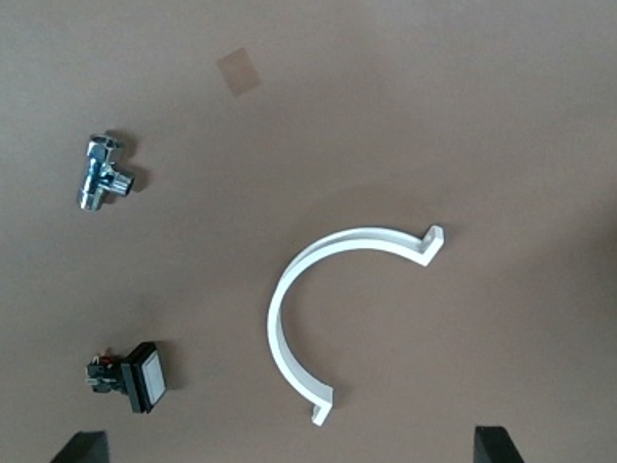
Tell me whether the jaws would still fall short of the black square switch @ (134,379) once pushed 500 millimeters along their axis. No.
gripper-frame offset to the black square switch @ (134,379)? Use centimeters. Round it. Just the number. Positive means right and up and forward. -15, -11, 33
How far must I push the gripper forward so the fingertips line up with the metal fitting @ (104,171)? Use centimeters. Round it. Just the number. 31
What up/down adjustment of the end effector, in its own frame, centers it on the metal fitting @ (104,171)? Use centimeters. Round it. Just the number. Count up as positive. 6
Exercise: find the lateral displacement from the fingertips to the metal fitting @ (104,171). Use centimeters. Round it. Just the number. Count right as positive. -16
